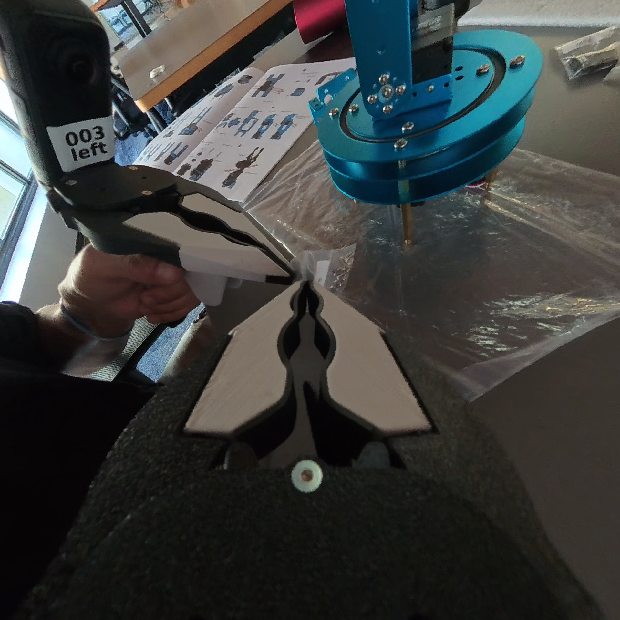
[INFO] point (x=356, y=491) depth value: 49 mm.
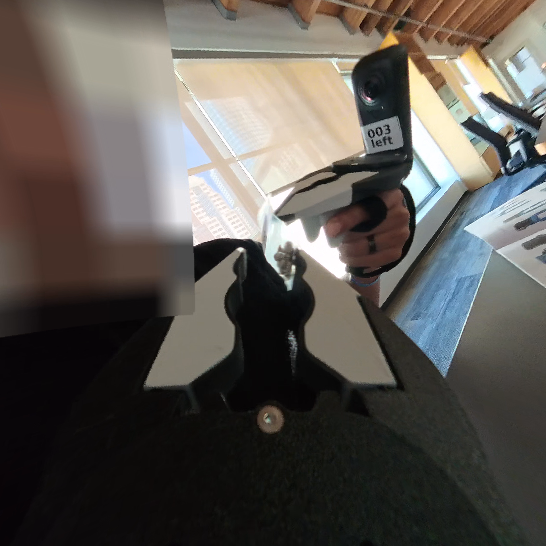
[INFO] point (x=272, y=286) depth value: 367 mm.
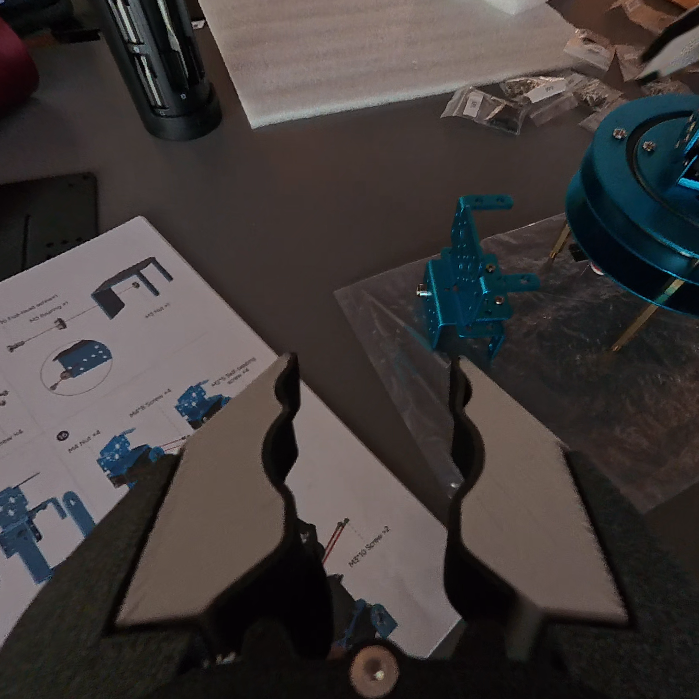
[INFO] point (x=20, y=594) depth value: 164 mm.
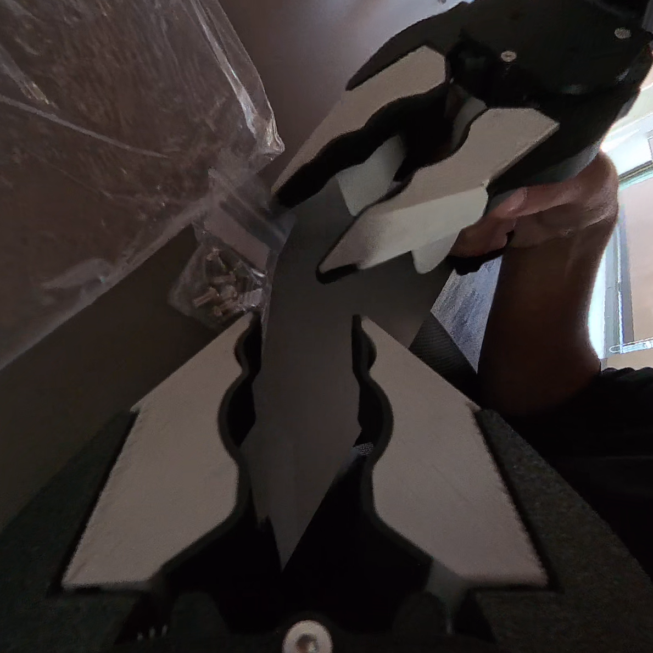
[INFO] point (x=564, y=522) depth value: 69 mm.
